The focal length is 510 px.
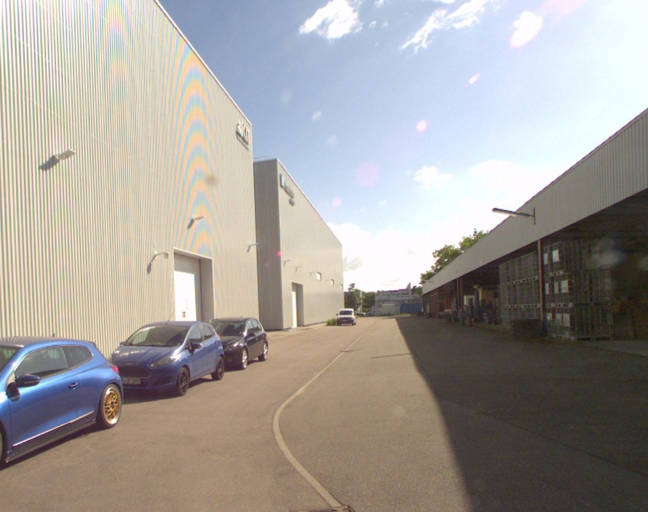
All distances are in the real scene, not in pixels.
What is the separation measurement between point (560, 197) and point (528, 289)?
619cm

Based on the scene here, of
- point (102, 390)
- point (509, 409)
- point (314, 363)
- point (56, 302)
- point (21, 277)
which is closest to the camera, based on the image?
point (102, 390)

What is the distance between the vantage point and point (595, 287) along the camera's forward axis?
21000mm

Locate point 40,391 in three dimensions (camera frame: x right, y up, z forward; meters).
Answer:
(-3.24, -1.49, 5.12)

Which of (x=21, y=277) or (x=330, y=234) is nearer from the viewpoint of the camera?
(x=21, y=277)

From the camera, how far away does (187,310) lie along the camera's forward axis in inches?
934

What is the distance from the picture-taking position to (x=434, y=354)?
16.7m

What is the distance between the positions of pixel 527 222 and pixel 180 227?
15.1 metres

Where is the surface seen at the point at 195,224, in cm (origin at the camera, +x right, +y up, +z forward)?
(-624, 155, 2390)

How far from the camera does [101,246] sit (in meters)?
15.3

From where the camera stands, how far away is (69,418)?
561cm

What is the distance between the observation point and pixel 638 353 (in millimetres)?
14341

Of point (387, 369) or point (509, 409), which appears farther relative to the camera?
point (387, 369)

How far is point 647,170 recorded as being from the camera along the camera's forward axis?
14146 mm

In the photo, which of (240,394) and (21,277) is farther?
(21,277)

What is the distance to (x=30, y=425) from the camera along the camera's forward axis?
487 centimetres

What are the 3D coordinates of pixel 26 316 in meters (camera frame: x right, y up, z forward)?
(-7.47, -1.39, 11.40)

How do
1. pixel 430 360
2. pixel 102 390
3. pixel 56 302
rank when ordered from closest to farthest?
pixel 102 390, pixel 56 302, pixel 430 360

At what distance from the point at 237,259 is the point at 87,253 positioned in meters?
16.3

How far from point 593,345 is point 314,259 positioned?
4829 cm

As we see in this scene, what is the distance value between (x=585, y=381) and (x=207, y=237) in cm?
1894

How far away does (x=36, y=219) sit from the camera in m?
12.2

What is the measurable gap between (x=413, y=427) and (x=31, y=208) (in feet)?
35.2
